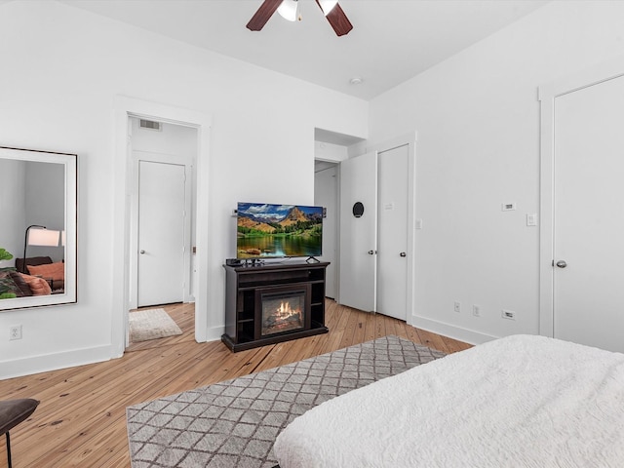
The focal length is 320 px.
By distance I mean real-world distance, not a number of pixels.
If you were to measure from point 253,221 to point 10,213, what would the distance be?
76.4 inches

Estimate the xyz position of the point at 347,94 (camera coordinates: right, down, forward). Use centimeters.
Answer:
(50, -196, 453)

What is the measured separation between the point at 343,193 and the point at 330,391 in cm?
331

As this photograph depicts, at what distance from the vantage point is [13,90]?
2555 millimetres

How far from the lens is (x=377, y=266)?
15.0 ft

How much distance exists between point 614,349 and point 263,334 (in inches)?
114

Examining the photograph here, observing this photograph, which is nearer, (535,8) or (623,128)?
(623,128)

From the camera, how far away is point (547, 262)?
9.20 ft

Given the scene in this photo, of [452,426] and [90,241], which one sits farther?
[90,241]

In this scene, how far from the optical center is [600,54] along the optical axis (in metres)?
2.54

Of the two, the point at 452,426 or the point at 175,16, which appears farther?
the point at 175,16

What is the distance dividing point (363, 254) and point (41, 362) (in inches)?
145

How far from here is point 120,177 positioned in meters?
2.97

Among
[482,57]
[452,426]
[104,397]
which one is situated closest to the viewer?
[452,426]

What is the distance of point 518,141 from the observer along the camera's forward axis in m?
3.02

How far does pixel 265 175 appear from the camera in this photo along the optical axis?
3.81 meters

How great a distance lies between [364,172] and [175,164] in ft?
9.49

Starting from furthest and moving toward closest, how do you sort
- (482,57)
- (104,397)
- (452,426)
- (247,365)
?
1. (482,57)
2. (247,365)
3. (104,397)
4. (452,426)

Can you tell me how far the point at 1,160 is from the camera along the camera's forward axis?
8.13ft

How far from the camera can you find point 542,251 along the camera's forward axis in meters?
2.83

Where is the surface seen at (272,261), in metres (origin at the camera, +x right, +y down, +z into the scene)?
(-0.47, 0.33, 3.84)

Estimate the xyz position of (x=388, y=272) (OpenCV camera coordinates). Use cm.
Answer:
(104, 53, 440)

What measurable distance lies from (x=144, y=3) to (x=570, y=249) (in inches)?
163
